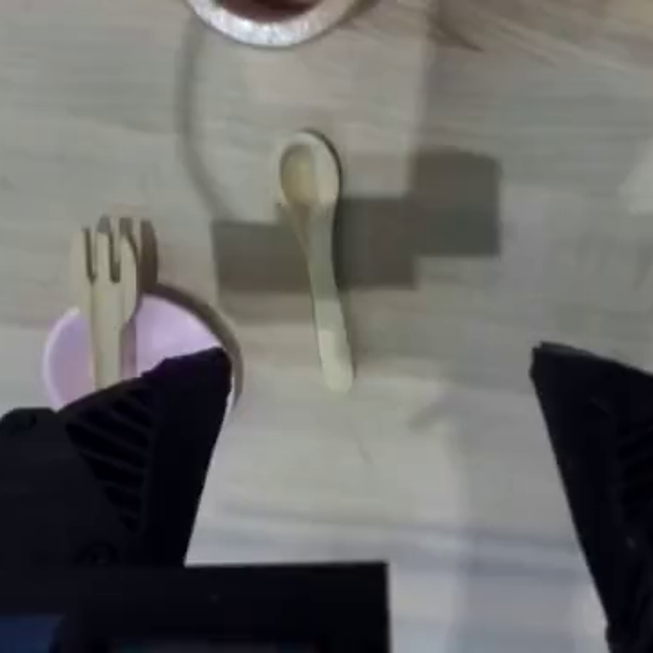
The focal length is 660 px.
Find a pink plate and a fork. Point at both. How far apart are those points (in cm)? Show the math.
Pink plate: at (173, 334), depth ≈ 27.6 cm
Fork: at (104, 256), depth ≈ 25.3 cm
Difference in the image plane ≈ 3.6 cm
Depth difference = 27.6 - 25.3 = 2.3 cm
Distance = √(difference in the image plane² + depth difference²) = √(3.6² + 2.3²) = 4.3 cm
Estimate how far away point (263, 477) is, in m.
0.318
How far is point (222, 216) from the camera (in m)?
0.261
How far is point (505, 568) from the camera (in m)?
0.345
